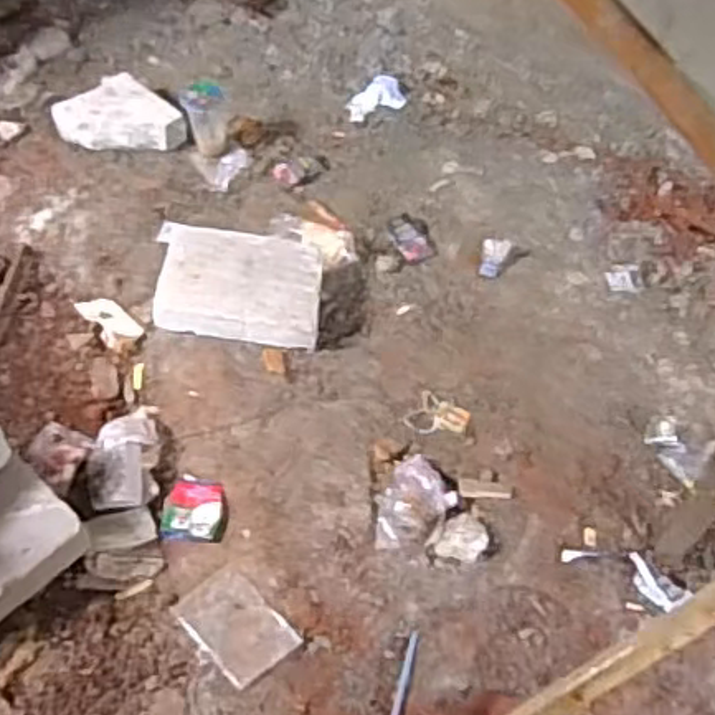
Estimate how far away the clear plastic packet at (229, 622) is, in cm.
143.1
